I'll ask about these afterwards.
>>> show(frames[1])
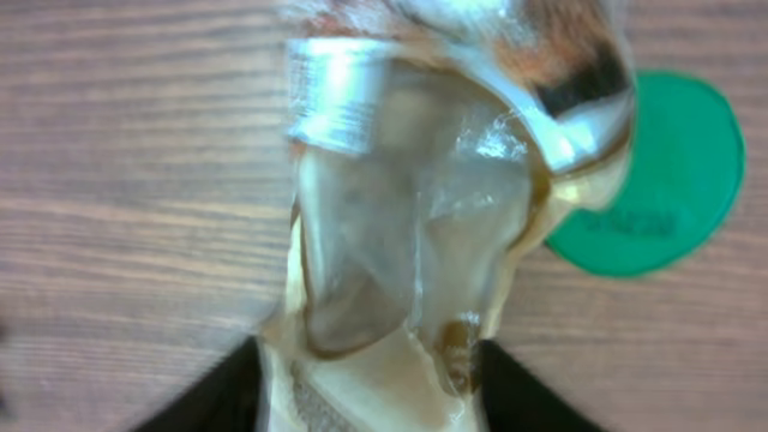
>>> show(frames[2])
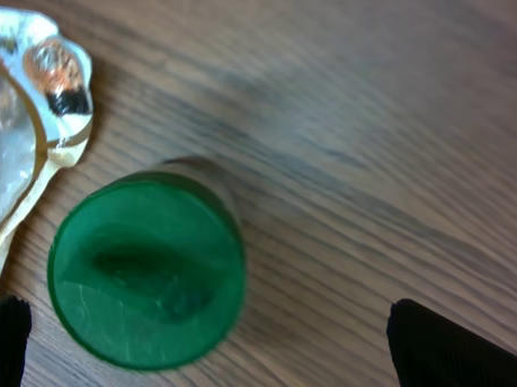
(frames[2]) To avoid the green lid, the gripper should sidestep right.
